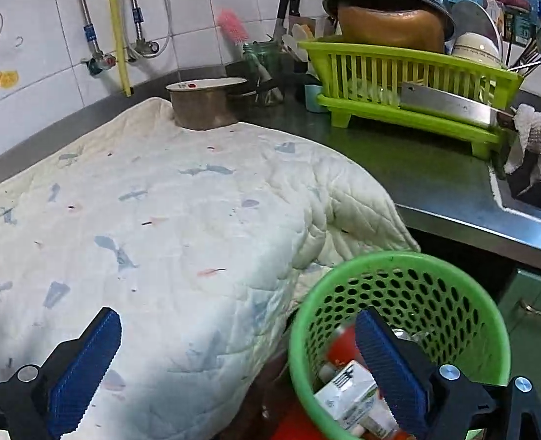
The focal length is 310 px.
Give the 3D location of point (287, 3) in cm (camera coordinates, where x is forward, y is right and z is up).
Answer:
(72.0, 6.7, 62.6)

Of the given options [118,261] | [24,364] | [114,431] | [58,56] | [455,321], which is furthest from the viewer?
[58,56]

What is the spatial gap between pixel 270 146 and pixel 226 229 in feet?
0.724

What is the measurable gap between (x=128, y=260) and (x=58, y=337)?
12.1 centimetres

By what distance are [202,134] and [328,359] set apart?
0.487 metres

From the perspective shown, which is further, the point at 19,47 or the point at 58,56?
the point at 58,56

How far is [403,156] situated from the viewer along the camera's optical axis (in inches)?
18.93

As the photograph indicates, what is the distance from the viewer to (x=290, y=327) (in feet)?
1.601

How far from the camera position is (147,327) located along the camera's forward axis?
24.4 centimetres

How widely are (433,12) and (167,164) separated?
1.824 ft

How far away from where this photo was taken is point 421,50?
0.432m

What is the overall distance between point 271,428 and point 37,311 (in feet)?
1.382

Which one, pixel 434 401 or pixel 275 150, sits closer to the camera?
pixel 434 401

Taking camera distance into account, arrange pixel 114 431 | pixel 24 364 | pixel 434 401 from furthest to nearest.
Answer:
pixel 24 364 > pixel 114 431 > pixel 434 401

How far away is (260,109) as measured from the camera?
0.734m

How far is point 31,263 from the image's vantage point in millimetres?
324

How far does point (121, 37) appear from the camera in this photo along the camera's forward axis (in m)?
0.565

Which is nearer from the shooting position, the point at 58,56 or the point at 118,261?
the point at 118,261

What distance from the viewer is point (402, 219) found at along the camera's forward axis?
38.7cm

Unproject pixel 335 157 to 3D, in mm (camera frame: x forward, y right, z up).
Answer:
(459, 102, 97)

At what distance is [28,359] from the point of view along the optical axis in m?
0.206

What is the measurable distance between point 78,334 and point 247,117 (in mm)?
585

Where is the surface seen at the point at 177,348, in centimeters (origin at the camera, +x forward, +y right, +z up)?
(23.3, -7.7, -10.9)
